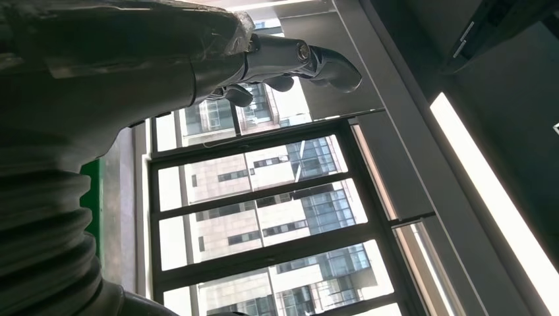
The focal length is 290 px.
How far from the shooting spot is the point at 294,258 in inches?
95.47
